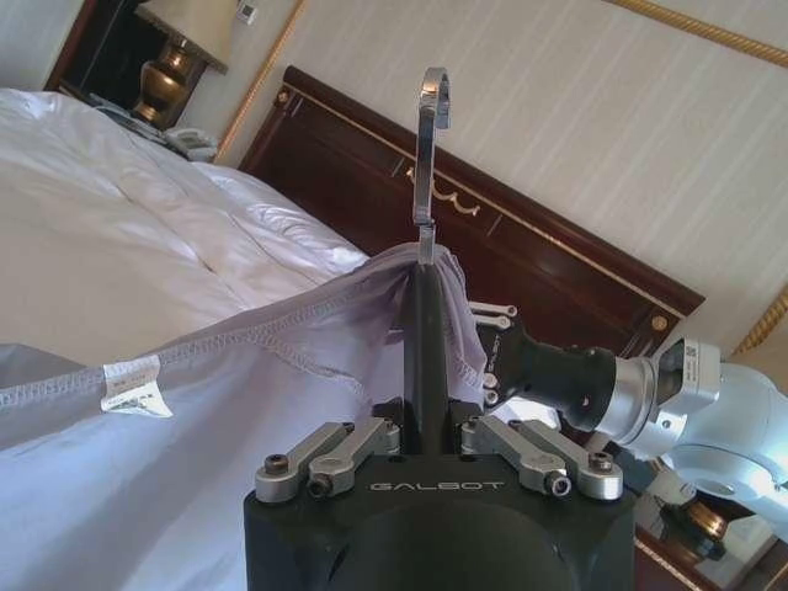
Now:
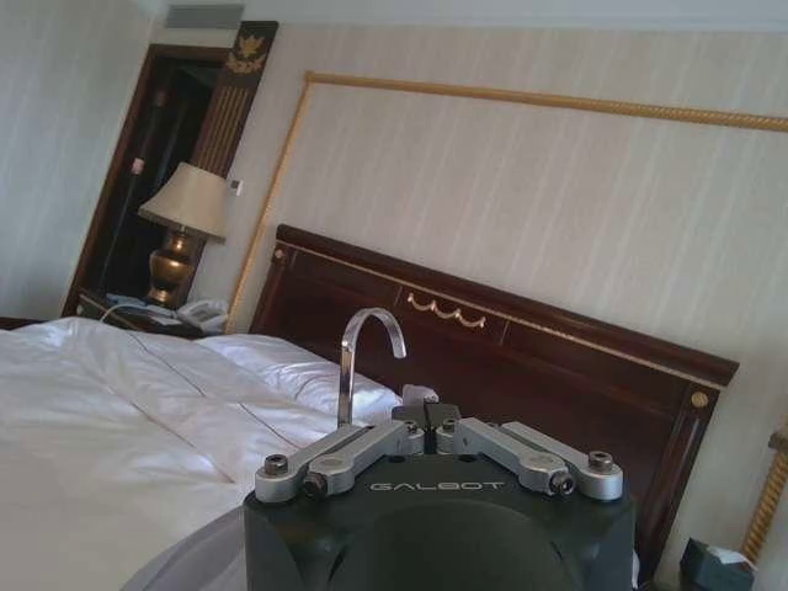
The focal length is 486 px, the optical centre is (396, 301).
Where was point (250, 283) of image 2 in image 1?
[246, 124]
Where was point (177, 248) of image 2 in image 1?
[174, 64]
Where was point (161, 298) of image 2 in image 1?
[149, 116]
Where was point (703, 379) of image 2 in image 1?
[668, 306]
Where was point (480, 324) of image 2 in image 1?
[473, 212]
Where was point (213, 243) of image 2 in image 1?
[214, 70]
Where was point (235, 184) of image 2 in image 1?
[248, 10]
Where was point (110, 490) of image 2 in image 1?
[93, 237]
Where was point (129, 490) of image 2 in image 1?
[113, 243]
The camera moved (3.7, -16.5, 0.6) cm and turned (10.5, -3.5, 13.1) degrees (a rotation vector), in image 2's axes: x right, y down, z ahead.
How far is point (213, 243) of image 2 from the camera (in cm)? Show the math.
In image 1: (214, 70)
Lens distortion: small
Corrected for the turn = (214, 70) rotated by (-10.5, 3.5, -13.1) degrees = (222, 214)
Parallax in y = 214 − 243 = -29 px
Pixels from centre = 214 − 301 = -87 px
Depth = (focal length × move down − pixels from centre × move ahead) ÷ parallax = (486 × (-16.5) − (-87) × 0.6) ÷ (-29) = (-8019 − (-52.2)) ÷ (-29) = -7966.8 ÷ (-29) = 274.7 cm
